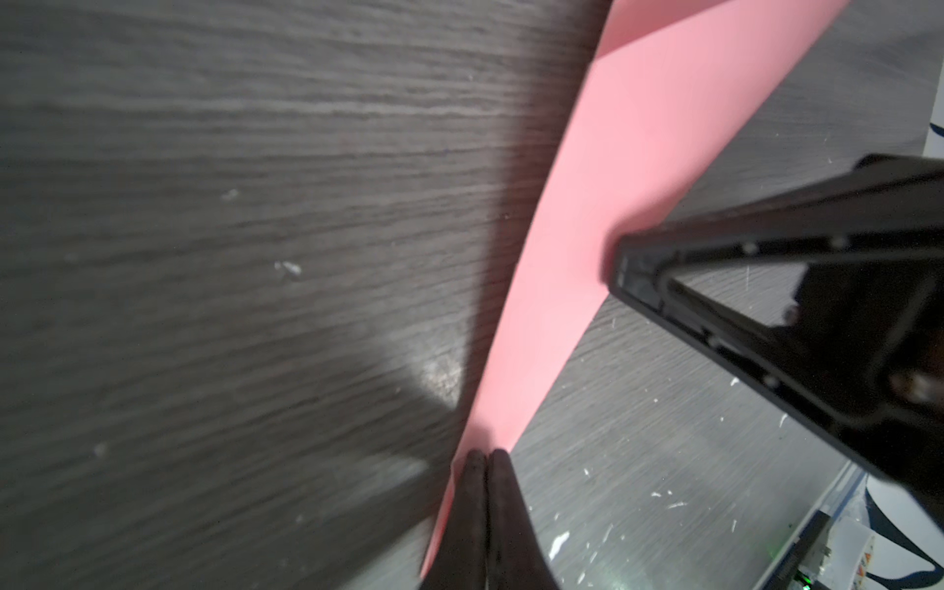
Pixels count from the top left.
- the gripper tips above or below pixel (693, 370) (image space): below
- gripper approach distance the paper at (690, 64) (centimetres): 3.8
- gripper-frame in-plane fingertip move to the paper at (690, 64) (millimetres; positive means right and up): [55, 97]
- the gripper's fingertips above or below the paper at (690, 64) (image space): below
